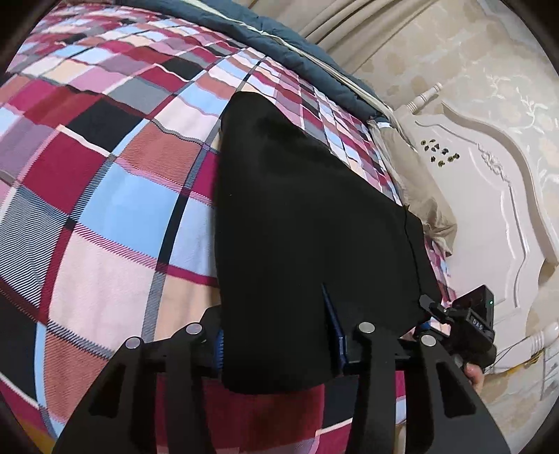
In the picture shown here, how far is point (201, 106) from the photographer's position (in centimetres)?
21.0

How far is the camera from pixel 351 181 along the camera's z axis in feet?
0.650

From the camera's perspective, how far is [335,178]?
179mm

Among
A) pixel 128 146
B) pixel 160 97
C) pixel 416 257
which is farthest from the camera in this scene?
pixel 416 257

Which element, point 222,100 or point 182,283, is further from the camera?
point 222,100

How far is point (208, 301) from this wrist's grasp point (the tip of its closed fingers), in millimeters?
47

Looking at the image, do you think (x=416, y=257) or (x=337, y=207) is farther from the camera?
(x=416, y=257)

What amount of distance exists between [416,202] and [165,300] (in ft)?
2.038

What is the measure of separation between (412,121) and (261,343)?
1.530m

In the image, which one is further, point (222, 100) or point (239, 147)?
point (222, 100)

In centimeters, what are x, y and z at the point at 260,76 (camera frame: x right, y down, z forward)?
(-4.3, -35.2, 38.5)

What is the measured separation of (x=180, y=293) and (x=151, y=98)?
20.1 centimetres

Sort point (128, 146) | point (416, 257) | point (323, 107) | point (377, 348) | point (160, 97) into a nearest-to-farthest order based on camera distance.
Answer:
point (377, 348) → point (128, 146) → point (160, 97) → point (416, 257) → point (323, 107)

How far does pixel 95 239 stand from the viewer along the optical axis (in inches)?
3.66

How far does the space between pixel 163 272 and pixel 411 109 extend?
1644 millimetres

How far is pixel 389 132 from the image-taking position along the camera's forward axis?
2.350 feet

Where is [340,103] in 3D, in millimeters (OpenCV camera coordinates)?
(245, -526, 724)

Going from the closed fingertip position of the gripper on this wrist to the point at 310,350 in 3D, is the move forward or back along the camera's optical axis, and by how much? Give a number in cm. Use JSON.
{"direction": "back", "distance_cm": 4.9}

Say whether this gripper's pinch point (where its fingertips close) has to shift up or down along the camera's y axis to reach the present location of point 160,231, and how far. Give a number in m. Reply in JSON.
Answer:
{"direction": "up", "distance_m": 0.036}

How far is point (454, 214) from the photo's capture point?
2.306 ft

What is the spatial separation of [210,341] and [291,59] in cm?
82.0

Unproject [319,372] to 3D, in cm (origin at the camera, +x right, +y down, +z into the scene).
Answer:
(1.8, 6.1, 7.8)

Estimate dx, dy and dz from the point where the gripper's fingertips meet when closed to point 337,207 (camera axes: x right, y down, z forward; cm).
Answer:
(4.4, -5.4, 2.6)

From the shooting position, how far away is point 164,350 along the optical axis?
0.212 ft

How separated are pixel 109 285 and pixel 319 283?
0.118 metres

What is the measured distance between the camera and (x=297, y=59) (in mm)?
571

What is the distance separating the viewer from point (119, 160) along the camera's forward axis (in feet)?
0.395
